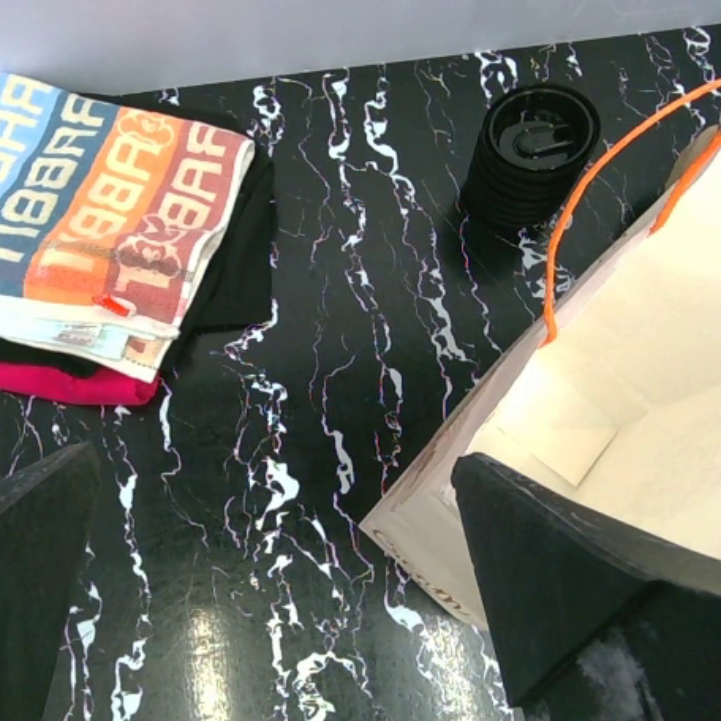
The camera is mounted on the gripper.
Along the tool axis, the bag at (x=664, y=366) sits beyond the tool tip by 7.6 inches.
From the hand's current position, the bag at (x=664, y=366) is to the right.
